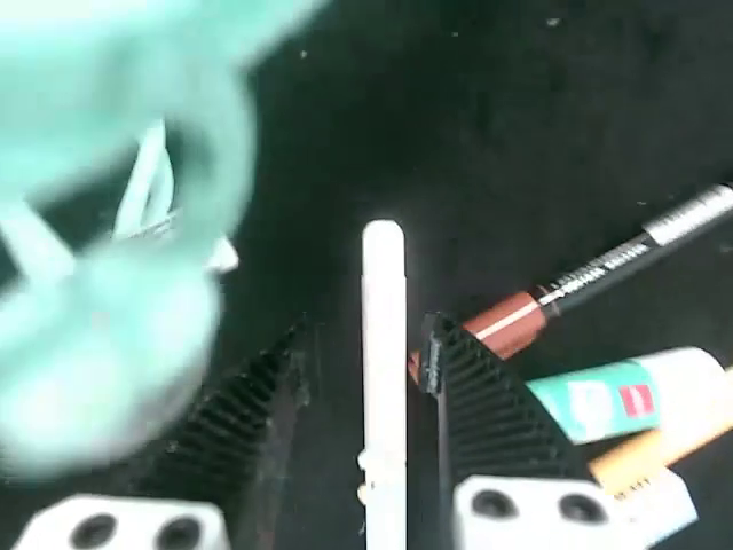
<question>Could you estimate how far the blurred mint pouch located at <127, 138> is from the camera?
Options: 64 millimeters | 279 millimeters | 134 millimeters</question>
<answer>134 millimeters</answer>
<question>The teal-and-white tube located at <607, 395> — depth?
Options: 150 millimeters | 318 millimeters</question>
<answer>150 millimeters</answer>
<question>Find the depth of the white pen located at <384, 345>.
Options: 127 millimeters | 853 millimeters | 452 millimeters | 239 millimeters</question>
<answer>127 millimeters</answer>
